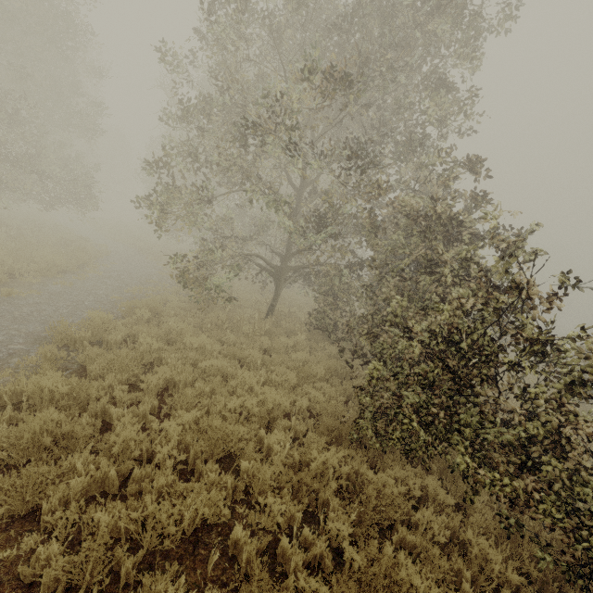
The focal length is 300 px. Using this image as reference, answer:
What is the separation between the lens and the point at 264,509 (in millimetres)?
4121

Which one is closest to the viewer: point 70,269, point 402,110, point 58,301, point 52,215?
point 402,110

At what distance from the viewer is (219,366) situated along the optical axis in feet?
22.8

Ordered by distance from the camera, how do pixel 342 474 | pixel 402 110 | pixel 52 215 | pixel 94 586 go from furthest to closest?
pixel 52 215 > pixel 402 110 > pixel 342 474 > pixel 94 586

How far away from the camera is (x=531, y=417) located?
13.0 ft

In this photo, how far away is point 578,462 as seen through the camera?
356 cm

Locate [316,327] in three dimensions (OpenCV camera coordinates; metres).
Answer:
(0.77, 1.20, 11.45)

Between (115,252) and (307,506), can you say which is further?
(115,252)

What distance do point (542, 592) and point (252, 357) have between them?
21.5 ft

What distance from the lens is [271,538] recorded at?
344cm

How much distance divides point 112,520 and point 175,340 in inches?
219

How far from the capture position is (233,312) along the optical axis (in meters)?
11.8

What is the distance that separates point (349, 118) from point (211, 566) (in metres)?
12.2

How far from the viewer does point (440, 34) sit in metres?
6.56

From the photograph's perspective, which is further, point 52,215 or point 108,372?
point 52,215

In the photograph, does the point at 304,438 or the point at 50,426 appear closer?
the point at 50,426

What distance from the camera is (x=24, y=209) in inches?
905

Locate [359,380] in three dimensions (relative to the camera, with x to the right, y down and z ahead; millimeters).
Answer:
(1734, 2291, 8102)

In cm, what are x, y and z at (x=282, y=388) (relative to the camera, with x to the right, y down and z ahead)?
(-34, 218, 700)

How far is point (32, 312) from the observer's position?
26.2ft

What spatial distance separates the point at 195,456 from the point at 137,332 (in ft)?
15.7

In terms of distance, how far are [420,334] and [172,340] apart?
6620 millimetres

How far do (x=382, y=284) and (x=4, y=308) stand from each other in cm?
1012
